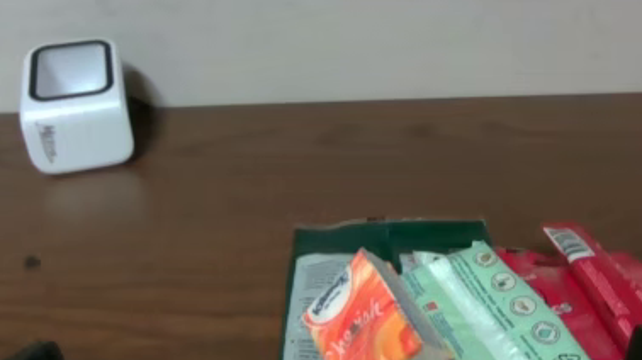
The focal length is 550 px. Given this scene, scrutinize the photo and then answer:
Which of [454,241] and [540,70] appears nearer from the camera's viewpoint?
[454,241]

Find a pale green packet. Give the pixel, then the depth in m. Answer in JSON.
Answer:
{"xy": [501, 338], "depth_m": 0.261}

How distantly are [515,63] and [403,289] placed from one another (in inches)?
15.64

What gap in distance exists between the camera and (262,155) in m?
0.512

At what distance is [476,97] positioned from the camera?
60.8 cm

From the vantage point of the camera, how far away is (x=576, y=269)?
29.8cm

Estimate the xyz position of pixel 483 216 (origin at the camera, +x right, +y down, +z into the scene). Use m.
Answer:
(0.123, 0.028, 0.414)

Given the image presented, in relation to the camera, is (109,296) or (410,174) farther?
(410,174)

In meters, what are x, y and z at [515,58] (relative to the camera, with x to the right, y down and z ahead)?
(0.208, -0.130, 0.584)

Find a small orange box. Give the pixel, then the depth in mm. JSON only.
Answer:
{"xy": [366, 337], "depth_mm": 257}

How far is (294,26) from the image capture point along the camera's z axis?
569 millimetres

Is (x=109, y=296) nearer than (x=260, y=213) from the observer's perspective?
Yes

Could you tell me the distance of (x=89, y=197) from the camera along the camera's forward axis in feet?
1.521

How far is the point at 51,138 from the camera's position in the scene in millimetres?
476

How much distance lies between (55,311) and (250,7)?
34.7cm

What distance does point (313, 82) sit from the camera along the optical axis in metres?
0.602

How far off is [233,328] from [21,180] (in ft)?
0.920

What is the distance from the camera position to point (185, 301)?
1.153 feet

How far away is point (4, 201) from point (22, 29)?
0.210m
